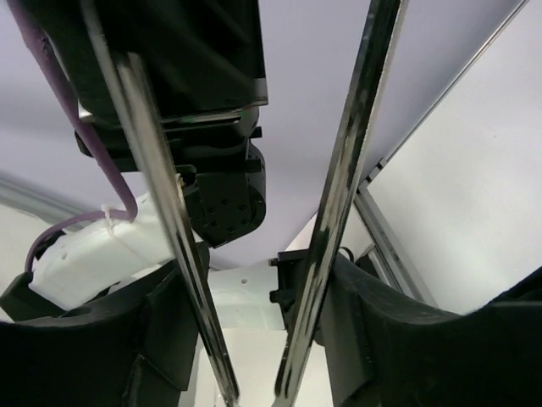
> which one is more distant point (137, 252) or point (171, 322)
Point (137, 252)
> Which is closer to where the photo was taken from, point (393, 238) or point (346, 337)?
Point (346, 337)
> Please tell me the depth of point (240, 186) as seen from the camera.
About 0.248 metres
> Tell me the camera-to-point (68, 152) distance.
About 0.566 metres
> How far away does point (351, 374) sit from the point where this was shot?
About 0.088 metres
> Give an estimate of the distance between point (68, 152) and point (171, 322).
About 0.579 metres
